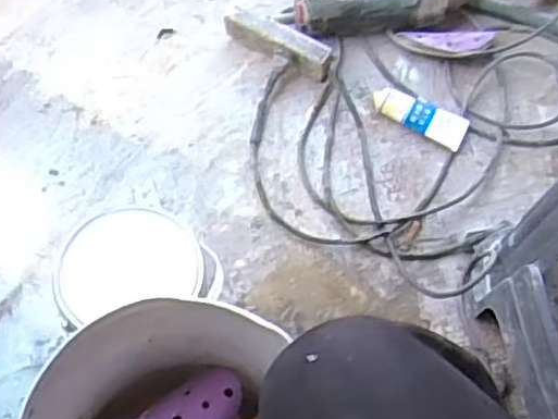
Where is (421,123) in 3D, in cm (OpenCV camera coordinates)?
(20.2, -12.2, 104.4)

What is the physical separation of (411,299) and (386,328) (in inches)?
17.71

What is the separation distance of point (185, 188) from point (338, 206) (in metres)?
0.21

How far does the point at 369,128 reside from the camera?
1052 millimetres

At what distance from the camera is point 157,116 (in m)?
1.05

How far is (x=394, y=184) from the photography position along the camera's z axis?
1014mm

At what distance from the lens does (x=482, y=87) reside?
109.7cm

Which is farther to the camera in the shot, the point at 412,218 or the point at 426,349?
the point at 412,218

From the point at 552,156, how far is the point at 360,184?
0.931 feet

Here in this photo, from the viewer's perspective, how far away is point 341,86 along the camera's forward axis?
108.7cm

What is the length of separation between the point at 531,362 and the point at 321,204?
1.122 ft

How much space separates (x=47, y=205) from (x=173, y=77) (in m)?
0.27

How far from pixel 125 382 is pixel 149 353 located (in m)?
0.04

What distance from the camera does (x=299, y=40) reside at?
3.477 feet

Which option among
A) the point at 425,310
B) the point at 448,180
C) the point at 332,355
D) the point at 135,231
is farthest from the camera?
the point at 448,180

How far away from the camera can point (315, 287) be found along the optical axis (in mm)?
930

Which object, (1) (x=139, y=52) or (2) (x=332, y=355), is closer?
(2) (x=332, y=355)

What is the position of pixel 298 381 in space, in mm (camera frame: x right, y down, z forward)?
(12, 108, 460)

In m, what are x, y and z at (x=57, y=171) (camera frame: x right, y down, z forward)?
(-0.305, -0.052, 1.002)

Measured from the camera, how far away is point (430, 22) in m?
1.10

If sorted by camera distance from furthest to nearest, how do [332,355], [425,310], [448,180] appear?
[448,180] > [425,310] > [332,355]

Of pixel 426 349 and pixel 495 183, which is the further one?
pixel 495 183

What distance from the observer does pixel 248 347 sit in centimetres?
69.3
